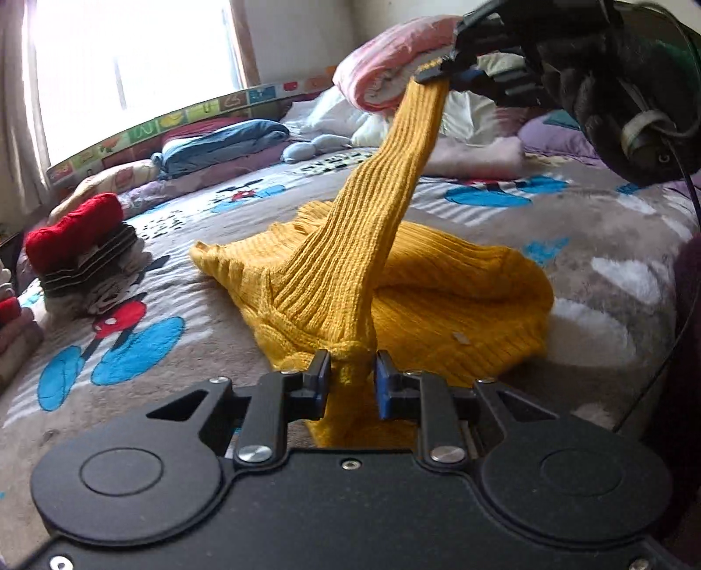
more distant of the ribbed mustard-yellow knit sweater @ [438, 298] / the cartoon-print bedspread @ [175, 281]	the cartoon-print bedspread
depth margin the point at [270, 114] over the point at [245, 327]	136.4 cm
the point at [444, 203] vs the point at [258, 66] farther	the point at [258, 66]
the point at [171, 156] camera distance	110.2 cm
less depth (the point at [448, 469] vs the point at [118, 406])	the point at [448, 469]
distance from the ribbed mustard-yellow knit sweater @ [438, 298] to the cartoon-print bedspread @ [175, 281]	32.3 cm
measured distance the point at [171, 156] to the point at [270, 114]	73.2 cm
